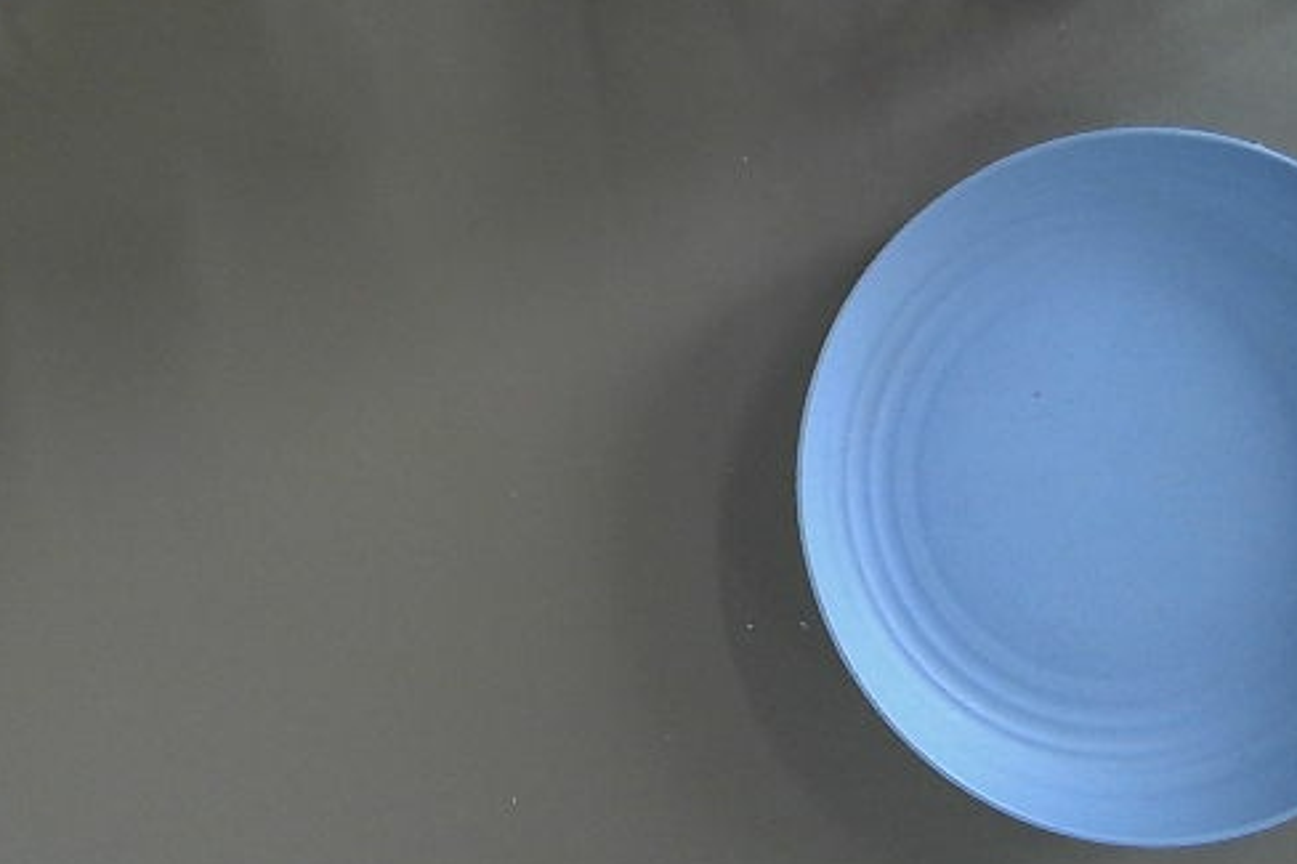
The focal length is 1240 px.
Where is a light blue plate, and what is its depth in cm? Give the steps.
Pixel: (1109, 426)
Edges: (1105, 131), (1105, 841)
Size in pixels = 841 - 131 = 710 px
Actual size ≈ 22.6 cm
Distance from the camera = focal length · actual size / size in pixels = 1240 · 22.6 / 710 = 39.5 cm
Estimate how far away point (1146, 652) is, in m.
0.41
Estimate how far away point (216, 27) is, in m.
0.41
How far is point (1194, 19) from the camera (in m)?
0.42
